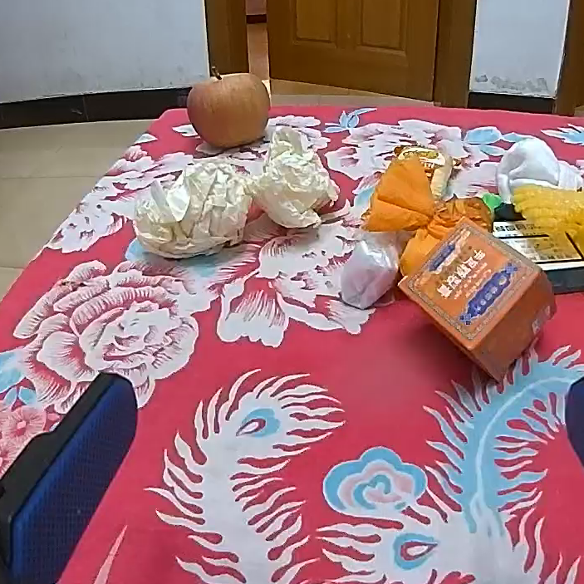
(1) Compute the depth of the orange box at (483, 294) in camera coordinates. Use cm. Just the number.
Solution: 19.9
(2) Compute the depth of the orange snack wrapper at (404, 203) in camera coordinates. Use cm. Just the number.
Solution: 25.5
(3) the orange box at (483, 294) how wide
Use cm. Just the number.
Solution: 5.9
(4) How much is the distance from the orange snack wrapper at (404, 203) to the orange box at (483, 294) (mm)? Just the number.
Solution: 73
